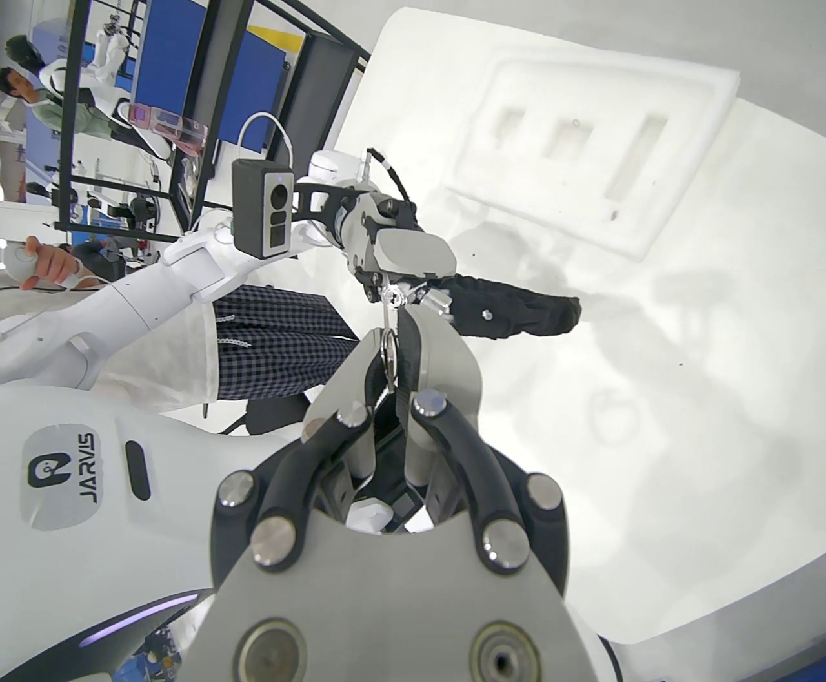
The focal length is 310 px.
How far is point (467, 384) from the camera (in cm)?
10.2
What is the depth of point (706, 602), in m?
0.312
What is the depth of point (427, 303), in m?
0.209
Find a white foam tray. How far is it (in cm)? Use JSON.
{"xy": [595, 141], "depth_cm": 36.2}
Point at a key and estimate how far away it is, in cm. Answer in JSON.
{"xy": [390, 363], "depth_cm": 11.9}
